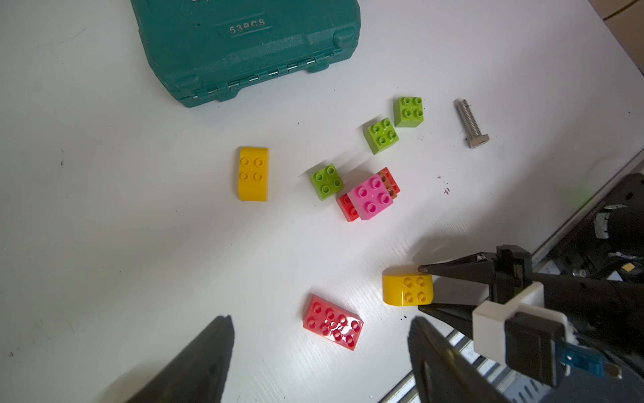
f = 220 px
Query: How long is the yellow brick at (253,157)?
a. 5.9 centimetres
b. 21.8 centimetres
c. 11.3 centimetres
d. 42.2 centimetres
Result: a. 5.9 centimetres
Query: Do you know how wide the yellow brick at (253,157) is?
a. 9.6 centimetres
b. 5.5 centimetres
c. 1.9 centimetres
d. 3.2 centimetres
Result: d. 3.2 centimetres
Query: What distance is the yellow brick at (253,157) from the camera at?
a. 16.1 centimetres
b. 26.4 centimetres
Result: b. 26.4 centimetres
